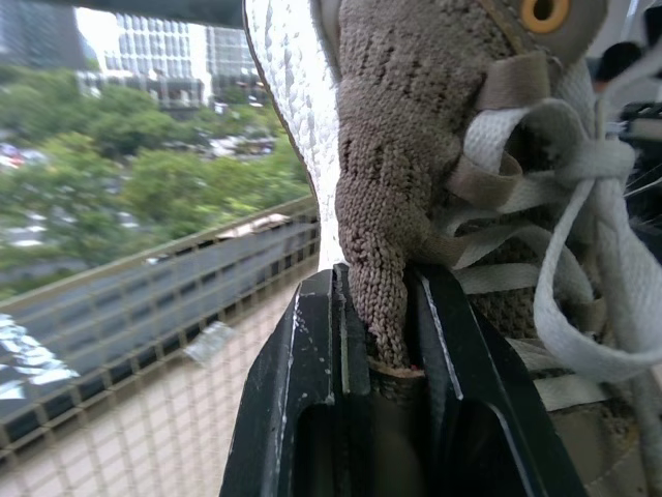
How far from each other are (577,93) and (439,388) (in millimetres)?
65

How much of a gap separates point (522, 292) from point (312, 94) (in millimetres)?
77

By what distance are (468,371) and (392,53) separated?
0.186 feet

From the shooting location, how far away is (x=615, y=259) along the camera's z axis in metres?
0.086

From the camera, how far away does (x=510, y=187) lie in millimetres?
76

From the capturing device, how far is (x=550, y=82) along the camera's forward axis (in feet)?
0.255

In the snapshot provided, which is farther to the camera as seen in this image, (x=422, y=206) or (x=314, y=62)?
(x=314, y=62)

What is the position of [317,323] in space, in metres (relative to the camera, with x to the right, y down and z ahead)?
(-0.003, 0.013, 0.068)

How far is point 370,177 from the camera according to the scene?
73 mm

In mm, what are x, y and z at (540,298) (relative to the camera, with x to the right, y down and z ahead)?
(38, 10, 75)

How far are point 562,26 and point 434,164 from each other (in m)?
0.036

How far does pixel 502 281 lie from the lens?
0.087 metres

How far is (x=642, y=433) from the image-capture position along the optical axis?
8.7 centimetres

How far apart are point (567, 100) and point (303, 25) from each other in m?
0.072

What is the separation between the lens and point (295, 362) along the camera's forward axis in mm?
63

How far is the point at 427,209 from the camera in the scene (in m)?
0.076

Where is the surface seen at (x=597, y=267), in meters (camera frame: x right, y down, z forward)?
(0.057, 0.005, 0.089)

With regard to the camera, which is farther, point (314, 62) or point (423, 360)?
point (314, 62)

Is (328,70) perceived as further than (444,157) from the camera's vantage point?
Yes

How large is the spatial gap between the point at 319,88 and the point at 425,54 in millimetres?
46

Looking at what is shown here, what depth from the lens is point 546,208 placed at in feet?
0.288
